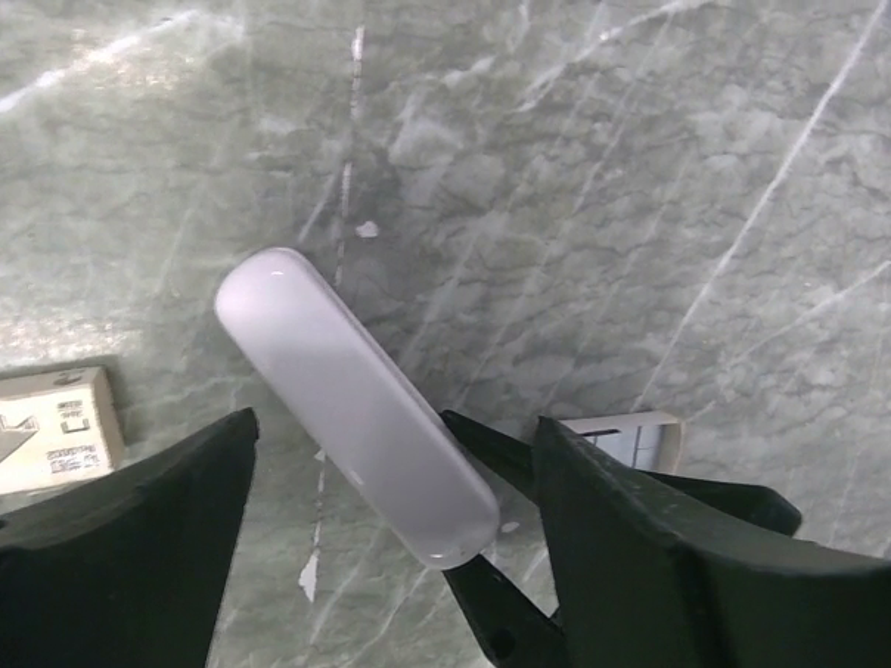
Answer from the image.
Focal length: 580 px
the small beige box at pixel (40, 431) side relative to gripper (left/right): Left
